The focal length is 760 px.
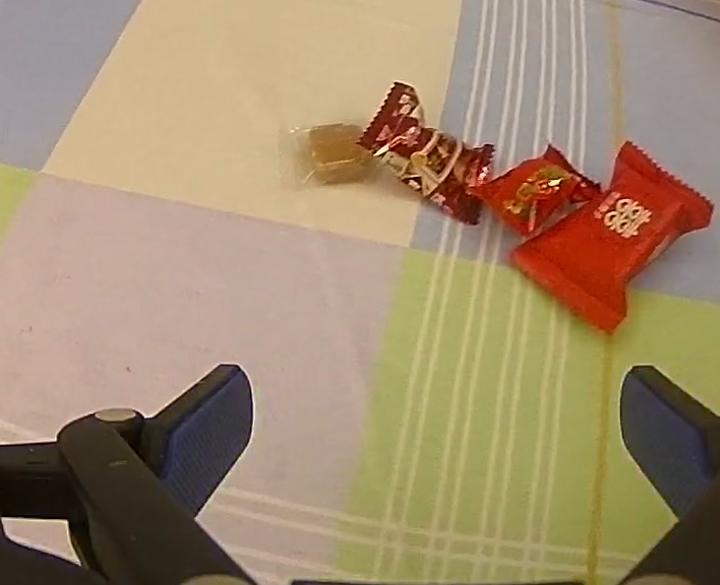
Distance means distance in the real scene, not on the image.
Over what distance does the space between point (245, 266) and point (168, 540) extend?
0.640ft

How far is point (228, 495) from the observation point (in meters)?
0.227

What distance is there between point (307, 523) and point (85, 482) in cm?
14.8

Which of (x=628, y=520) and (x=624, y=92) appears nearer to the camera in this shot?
(x=628, y=520)

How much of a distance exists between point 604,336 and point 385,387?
0.263ft

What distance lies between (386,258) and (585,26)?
16.5cm

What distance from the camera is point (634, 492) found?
23.3 cm

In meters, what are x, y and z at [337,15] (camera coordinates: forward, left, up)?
(0.328, 0.012, 0.125)

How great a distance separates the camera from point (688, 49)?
0.335 m

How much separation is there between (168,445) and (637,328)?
0.201 metres

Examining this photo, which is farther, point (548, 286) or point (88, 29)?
point (88, 29)

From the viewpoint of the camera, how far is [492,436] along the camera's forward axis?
24.1 centimetres

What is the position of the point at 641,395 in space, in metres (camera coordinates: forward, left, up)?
(0.124, -0.048, -0.019)

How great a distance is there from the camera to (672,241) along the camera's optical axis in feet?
0.854

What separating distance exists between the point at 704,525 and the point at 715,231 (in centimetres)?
24.4

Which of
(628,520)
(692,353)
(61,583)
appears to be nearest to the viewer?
(61,583)

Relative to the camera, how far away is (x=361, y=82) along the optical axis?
1.017ft

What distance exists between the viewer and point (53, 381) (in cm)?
23.9

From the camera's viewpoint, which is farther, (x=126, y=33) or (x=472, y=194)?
(x=126, y=33)

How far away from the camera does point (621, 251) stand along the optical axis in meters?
0.249

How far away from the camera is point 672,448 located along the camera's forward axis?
110 mm

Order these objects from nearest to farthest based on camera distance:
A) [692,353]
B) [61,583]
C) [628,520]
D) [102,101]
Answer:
[61,583]
[628,520]
[692,353]
[102,101]

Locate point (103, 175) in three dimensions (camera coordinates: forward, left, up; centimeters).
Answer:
(27.9, 9.9, 4.3)
